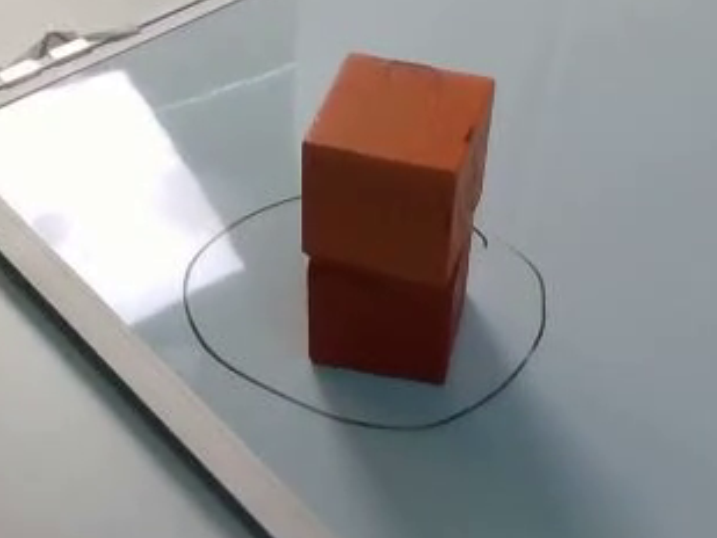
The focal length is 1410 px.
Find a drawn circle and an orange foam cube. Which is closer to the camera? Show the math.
Drawn circle: pixel (242, 279), depth: about 53.6 cm
Orange foam cube: pixel (397, 135), depth: about 43.1 cm
Compare the depths: 43.1 < 53.6
Closer: orange foam cube
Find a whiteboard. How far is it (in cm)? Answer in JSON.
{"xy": [713, 402], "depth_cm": 48.9}
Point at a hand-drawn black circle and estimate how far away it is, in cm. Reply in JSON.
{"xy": [356, 423], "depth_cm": 48.5}
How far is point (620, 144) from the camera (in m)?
0.584
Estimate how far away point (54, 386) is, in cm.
50.8
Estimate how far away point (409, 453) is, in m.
0.477
